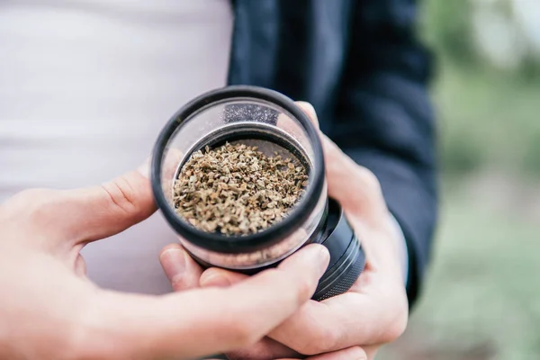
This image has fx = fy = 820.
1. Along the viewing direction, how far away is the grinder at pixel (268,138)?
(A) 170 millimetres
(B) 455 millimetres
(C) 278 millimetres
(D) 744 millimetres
(C)
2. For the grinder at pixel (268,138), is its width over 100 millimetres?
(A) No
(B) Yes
(A)
